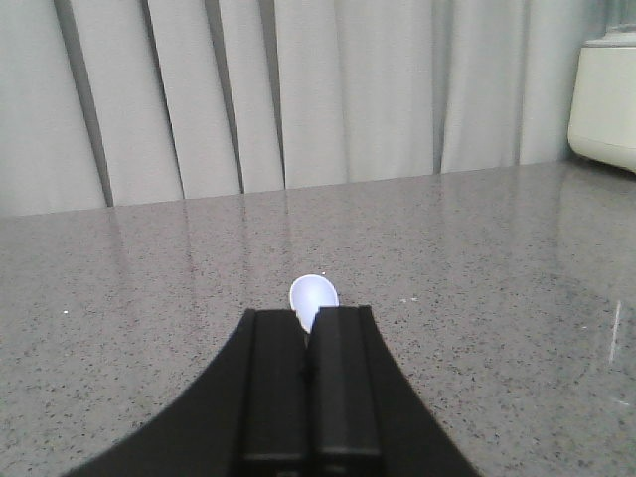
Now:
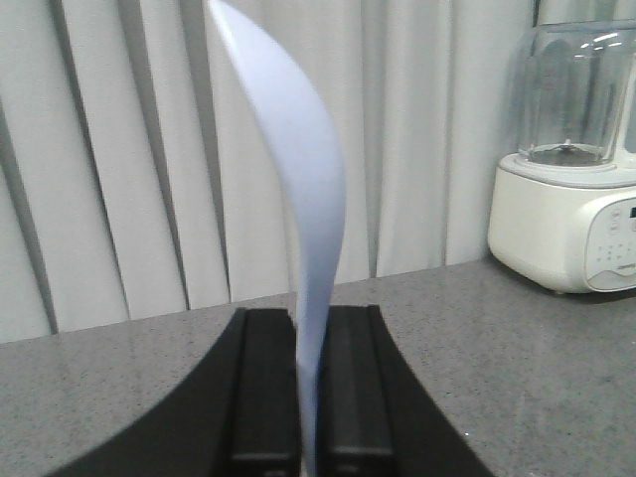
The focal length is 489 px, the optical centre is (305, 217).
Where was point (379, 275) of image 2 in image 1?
[444, 171]
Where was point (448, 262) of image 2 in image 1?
[522, 162]
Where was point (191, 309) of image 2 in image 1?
[245, 193]
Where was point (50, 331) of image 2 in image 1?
[105, 203]
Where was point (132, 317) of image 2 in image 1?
[187, 196]
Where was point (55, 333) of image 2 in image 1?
[110, 206]
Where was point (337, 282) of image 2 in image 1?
[397, 176]
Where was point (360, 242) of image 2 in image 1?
[424, 133]
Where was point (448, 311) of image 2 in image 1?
[523, 194]
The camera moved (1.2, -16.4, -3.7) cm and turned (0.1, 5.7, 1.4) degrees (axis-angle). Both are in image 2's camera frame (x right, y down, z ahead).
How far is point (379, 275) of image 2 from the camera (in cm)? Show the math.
Same point in image 1: (444, 171)
Lens distortion: small
Without the rotation = (444, 171) rotated by (-0.1, -5.7, -1.4) degrees = (392, 170)
Parallax in y = 170 − 275 = -105 px
Pixels from centre = 170 − 217 = -47 px
Depth = (focal length × move down − pixels from centre × move ahead) / parallax = (489 × (-16.4) − (-47) × (-3.7)) / (-105) = (-8019.6 − 173.9) / (-105) = -8193.5 / (-105) = 78.0 cm
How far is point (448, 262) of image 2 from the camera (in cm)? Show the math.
Same point in image 1: (522, 162)
Lens distortion: small
Without the rotation = (522, 162) rotated by (-0.1, -5.7, -1.4) degrees = (465, 160)
Parallax in y = 160 − 262 = -102 px
Pixels from centre = 160 − 217 = -57 px
Depth = (focal length × move down − pixels from centre × move ahead) / parallax = (489 × (-16.4) − (-57) × (-3.7)) / (-102) = (-8019.6 − 210.9) / (-102) = -8230.5 / (-102) = 80.7 cm
